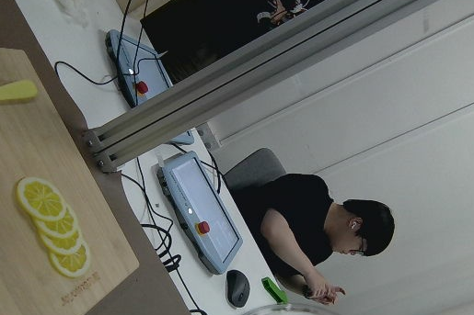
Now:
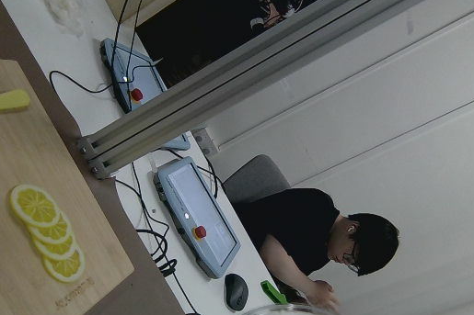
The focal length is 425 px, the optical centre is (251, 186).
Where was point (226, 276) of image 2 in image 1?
[228, 272]
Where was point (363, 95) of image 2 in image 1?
[366, 92]
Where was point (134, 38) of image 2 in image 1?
[141, 30]
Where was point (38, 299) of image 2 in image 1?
[44, 294]
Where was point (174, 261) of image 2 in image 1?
[178, 256]
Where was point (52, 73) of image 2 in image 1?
[57, 63]
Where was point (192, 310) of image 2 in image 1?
[195, 307]
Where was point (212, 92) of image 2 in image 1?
[222, 87]
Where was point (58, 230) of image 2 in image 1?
[64, 224]
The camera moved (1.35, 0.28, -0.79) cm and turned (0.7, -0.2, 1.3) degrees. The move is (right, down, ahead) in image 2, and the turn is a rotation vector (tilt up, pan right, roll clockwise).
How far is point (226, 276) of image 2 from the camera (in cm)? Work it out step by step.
In image 1: (228, 272)
Lens distortion: small
Without the rotation = (228, 272) rotated by (-0.7, 0.2, -1.3) degrees = (231, 278)
Shift in x = 231 - 226 = 5 px, too small to triangulate
Depth: about 110.4 cm
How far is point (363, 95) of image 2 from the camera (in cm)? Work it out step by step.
In image 1: (366, 92)
Lens distortion: small
Without the rotation = (366, 92) rotated by (-0.7, 0.2, -1.3) degrees = (365, 95)
Shift in x = 365 - 363 = 2 px, too small to triangulate
Depth: about 236.6 cm
